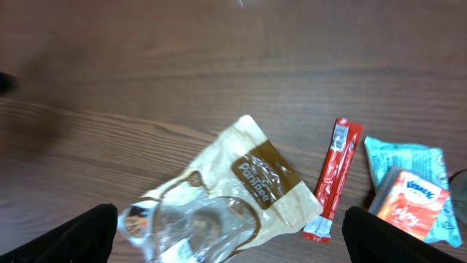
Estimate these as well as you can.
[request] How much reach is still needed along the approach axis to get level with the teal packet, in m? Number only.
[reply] 0.152
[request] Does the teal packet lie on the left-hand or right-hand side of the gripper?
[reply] right
